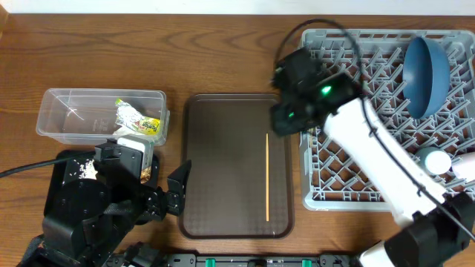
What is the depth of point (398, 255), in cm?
47.2
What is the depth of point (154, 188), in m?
0.465
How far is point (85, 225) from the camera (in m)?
0.356
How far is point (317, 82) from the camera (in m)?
0.575
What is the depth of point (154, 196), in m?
0.467
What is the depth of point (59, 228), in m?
0.339
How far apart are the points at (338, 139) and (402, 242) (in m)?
0.166
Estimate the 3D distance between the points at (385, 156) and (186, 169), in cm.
28.6
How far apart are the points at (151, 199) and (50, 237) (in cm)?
14.2
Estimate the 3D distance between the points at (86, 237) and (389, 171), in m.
0.379
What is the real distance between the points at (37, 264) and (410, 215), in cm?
44.4
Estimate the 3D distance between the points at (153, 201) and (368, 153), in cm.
30.6
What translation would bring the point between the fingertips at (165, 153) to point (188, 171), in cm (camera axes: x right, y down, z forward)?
4.1, 2.7, -2.2
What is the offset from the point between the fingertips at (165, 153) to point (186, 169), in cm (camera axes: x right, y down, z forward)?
4.0, 2.2, -4.0
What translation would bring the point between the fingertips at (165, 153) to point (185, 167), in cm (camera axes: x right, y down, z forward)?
3.9, 1.8, -4.4
